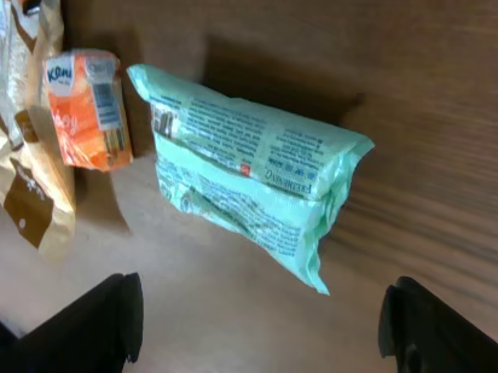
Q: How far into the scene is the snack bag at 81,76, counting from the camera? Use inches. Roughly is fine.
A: 9 in
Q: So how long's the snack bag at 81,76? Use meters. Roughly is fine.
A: 0.07 m
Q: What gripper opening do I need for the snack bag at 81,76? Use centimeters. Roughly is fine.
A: 5 cm
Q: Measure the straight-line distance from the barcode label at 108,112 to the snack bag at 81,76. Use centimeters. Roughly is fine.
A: 3 cm
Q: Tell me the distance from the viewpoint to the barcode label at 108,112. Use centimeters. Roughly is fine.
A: 25 cm
